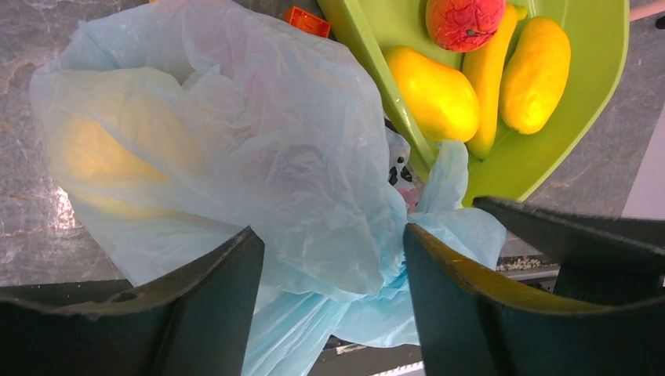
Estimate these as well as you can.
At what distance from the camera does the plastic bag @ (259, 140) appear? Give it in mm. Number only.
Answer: 142
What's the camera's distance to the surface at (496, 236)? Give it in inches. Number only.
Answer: 7.2
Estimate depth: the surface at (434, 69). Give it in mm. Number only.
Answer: 278
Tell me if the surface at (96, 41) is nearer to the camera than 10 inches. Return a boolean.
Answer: true
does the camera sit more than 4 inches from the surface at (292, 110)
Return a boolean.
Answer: true
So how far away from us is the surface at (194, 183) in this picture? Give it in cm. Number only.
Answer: 14.4
